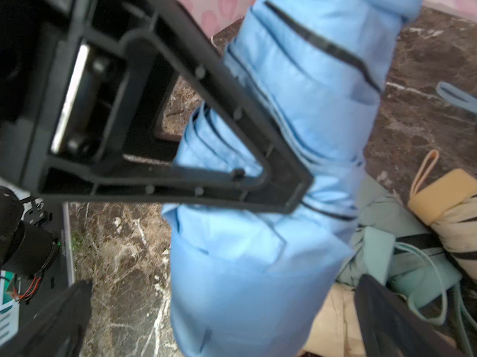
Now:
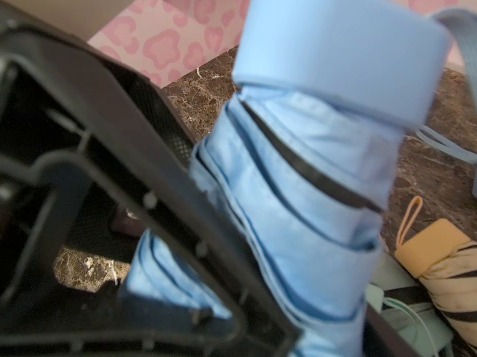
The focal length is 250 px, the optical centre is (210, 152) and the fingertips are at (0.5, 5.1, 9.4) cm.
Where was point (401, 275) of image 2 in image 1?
[413, 224]
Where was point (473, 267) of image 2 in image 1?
out of view
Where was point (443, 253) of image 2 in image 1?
[456, 200]
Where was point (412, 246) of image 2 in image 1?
[425, 195]
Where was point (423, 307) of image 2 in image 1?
[434, 252]
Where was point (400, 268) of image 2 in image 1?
[413, 217]
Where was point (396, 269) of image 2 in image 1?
[409, 219]
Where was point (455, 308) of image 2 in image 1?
[464, 248]
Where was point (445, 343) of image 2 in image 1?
[453, 283]
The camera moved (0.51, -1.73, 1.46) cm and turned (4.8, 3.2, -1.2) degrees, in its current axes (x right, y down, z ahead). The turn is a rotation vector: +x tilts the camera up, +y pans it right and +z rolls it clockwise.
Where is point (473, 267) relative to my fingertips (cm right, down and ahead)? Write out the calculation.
Match in image 1: out of view, so can't triangulate
Estimated depth ≈ 19.3 cm
Right of the camera ≈ 20.4 cm
Down from the camera ≈ 8.4 cm
From the fingertips = (right, down, depth) - fingertips = (20.4, 8.4, 19.3) - (0.5, 5.1, 9.4) = (19.9, 3.3, 9.9) cm
Between the fingers? no
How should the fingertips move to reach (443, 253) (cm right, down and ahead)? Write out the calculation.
Match in image 1: (456, 200)
Lens distortion: small, but non-square pixels can throw off triangulation
Estimated depth ≈ 20.6 cm
Right of the camera ≈ 19.2 cm
Down from the camera ≈ 7.8 cm
From the fingertips = (right, down, depth) - fingertips = (19.2, 7.8, 20.6) - (0.5, 5.1, 9.4) = (18.7, 2.7, 11.2) cm
Between the fingers? no
